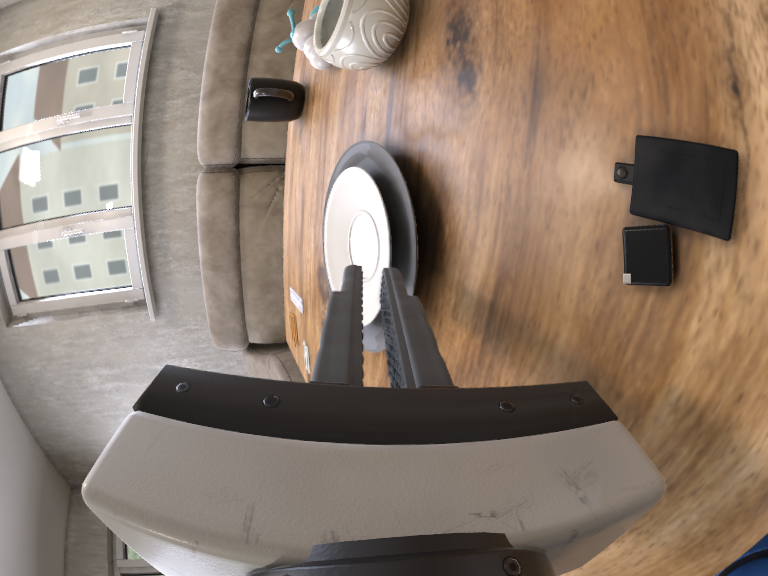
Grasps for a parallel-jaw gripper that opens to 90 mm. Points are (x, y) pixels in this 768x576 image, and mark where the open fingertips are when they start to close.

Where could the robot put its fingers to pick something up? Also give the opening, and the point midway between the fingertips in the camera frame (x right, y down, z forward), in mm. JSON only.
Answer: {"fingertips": [[623, 307], [709, 115]], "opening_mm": 90, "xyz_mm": [112, -28, 84]}

